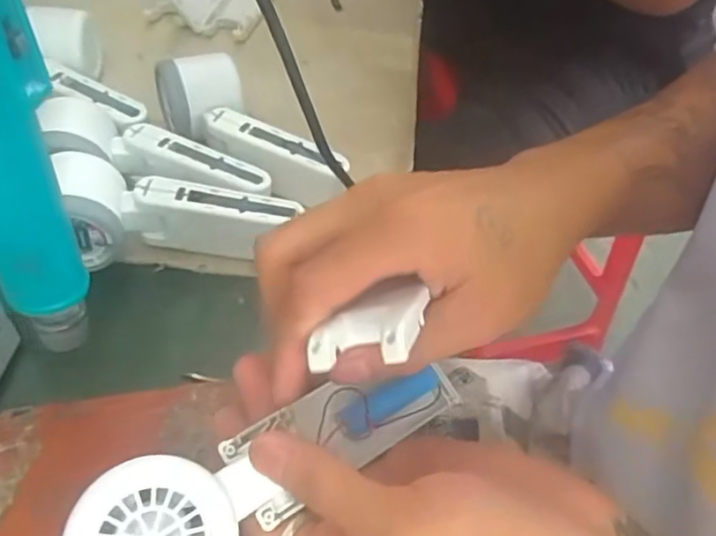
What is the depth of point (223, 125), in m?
0.429
